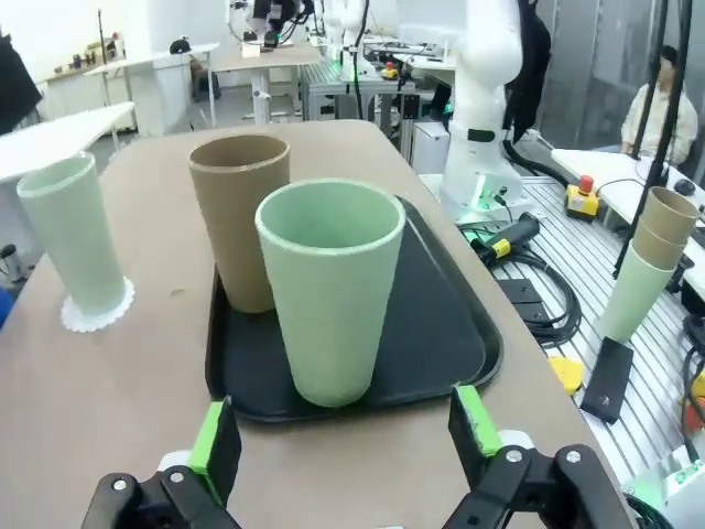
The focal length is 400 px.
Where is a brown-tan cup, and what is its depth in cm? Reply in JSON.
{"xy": [236, 170], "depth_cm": 27.3}
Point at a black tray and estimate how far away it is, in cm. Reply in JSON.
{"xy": [442, 342], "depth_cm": 35.4}
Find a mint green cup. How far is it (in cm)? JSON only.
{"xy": [60, 195], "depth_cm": 27.5}
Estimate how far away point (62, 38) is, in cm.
261.2
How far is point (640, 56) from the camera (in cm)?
215.5
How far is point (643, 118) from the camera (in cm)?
98.5
